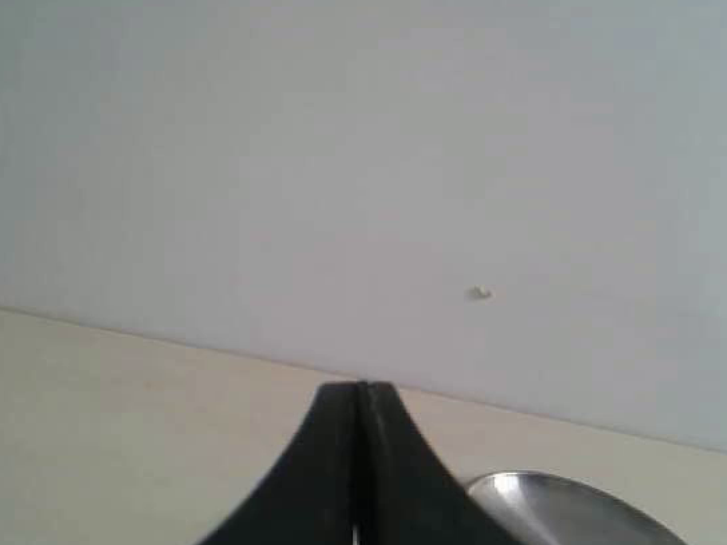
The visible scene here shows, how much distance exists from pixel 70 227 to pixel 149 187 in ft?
0.32

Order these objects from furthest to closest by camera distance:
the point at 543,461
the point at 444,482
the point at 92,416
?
the point at 543,461, the point at 92,416, the point at 444,482

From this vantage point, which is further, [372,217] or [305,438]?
[372,217]

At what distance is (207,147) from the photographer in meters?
0.64

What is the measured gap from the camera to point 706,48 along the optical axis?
587 millimetres

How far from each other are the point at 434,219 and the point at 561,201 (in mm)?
123

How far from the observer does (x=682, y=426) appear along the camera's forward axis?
726 mm

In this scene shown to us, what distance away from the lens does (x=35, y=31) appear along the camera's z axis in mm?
603

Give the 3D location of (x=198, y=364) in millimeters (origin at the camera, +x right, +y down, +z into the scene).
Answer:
(-172, 95, 685)

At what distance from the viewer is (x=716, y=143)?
2.022ft

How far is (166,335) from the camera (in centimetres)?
71.2

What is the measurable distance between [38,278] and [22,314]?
0.162 ft

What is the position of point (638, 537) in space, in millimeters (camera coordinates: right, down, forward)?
(220, 212, 542)

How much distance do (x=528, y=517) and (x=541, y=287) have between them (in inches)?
9.20

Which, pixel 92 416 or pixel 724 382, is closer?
pixel 92 416

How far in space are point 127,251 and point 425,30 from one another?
0.37m

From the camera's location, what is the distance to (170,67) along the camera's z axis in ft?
2.00

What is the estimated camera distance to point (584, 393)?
715mm

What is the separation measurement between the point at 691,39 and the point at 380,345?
411mm

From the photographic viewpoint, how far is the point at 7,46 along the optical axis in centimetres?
60.9

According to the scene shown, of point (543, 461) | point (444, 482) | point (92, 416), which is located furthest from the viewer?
point (543, 461)

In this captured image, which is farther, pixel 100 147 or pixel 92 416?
pixel 100 147

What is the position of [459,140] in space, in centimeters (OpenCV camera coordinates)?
(9.1, -12.5, 62.4)
